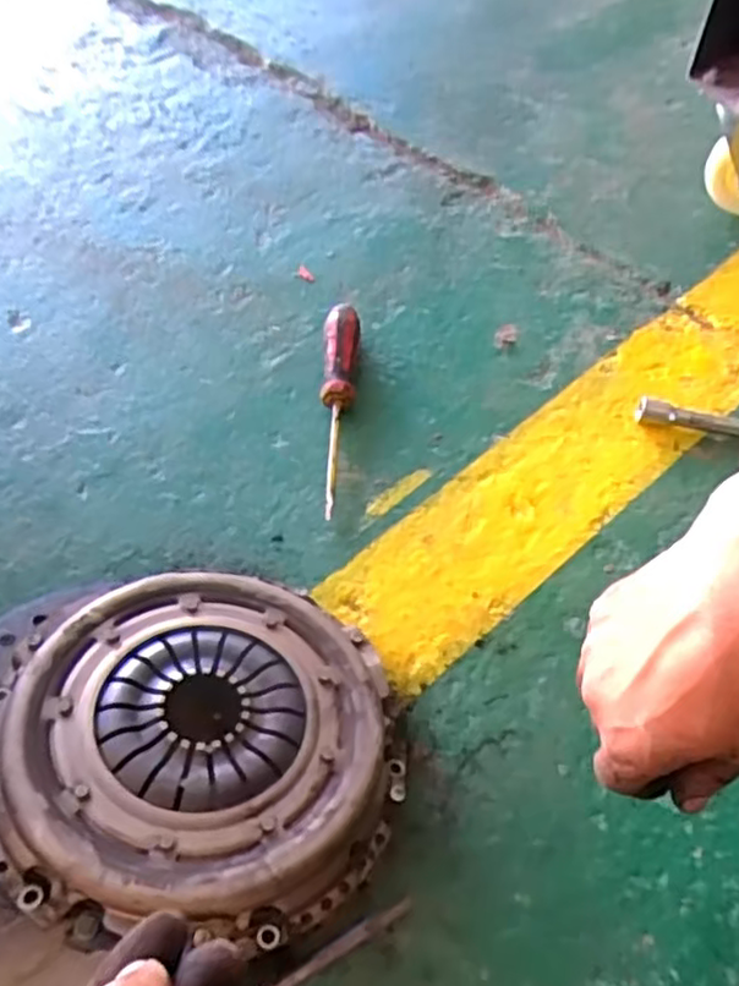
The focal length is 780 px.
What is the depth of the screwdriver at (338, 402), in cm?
67.6
